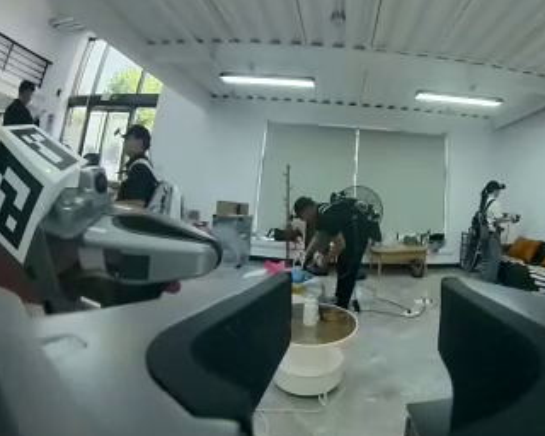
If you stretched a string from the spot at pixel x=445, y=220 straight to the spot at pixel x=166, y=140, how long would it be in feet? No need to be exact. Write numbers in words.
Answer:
Eighteen feet.
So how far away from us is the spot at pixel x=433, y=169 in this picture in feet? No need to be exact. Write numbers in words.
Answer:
Thirteen feet.
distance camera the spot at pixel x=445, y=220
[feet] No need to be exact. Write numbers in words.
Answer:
Twelve feet.
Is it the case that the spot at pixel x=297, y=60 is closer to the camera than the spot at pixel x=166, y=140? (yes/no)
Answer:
Yes.
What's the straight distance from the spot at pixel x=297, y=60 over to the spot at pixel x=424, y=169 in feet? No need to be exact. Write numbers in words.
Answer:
Ten feet.
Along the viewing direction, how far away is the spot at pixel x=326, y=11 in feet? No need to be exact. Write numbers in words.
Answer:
Six feet.
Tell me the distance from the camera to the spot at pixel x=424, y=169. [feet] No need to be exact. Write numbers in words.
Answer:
Thirteen feet.
